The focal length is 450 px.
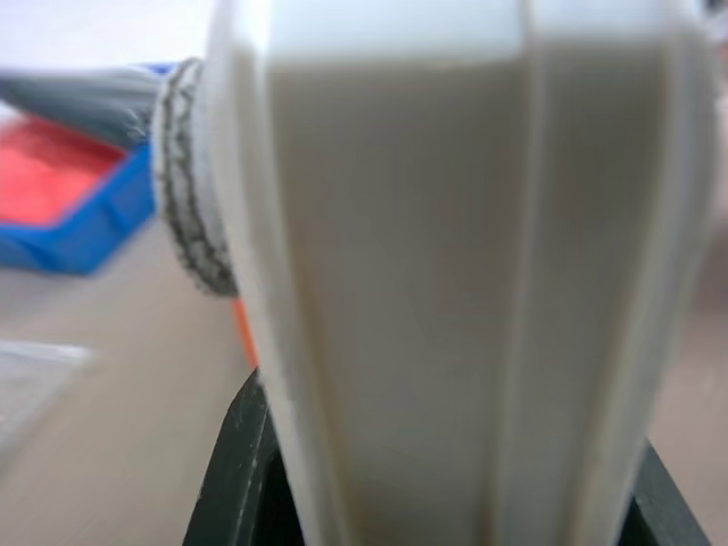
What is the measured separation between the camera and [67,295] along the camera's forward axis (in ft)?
1.39

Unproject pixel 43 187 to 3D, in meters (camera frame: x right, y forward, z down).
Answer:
(-0.344, 0.474, -0.094)

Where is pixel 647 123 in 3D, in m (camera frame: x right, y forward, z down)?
(0.033, 0.052, -0.018)

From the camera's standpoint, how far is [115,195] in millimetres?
432

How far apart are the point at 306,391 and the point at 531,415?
0.03 meters

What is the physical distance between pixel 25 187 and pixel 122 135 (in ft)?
0.41

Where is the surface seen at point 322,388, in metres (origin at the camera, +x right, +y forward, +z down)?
(-0.006, 0.061, 0.015)

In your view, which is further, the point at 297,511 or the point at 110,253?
the point at 110,253

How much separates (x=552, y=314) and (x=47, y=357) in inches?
16.42

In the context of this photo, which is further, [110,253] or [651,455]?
[110,253]

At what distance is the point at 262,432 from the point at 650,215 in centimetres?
6.1

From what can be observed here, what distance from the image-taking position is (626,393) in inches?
2.39

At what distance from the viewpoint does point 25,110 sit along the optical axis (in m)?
0.49

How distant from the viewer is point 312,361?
0.06 m

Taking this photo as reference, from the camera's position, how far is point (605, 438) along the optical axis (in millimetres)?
63

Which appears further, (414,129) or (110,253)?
(110,253)

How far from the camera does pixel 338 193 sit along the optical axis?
0.05 metres

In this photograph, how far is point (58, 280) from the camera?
17.54 inches

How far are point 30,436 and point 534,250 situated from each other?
1.222 feet

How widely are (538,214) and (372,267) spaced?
0.84 inches

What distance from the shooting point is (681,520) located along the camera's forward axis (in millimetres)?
60
